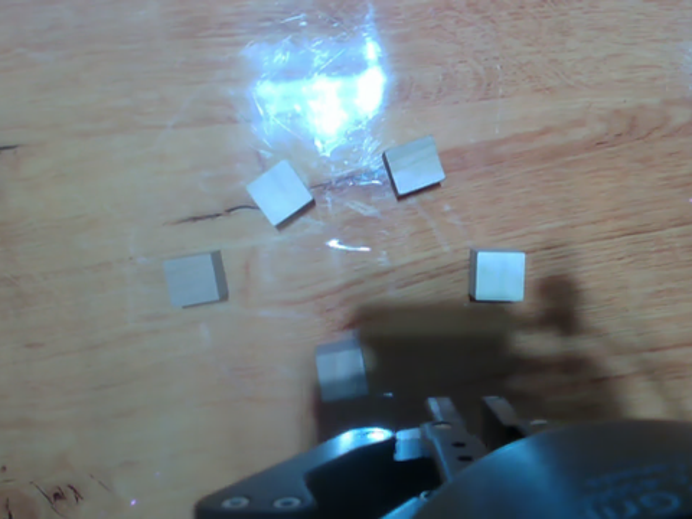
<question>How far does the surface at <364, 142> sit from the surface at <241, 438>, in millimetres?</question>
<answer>distance from the surface at <241, 438> to the surface at <364, 142> is roughly 213 millimetres</answer>
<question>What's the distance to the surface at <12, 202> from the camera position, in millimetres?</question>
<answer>In camera coordinates, the surface at <12, 202> has a depth of 420 millimetres.</answer>
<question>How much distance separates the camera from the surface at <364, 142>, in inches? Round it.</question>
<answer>From the lens, the surface at <364, 142> is about 16 inches away.</answer>
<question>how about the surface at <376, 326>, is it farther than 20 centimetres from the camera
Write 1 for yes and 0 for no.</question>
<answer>1</answer>
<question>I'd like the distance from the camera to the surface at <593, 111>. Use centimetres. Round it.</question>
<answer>The estimated depth of the surface at <593, 111> from the camera is 42 centimetres.</answer>
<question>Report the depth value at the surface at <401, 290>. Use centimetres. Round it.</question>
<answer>The range from the camera to the surface at <401, 290> is 43 centimetres.</answer>
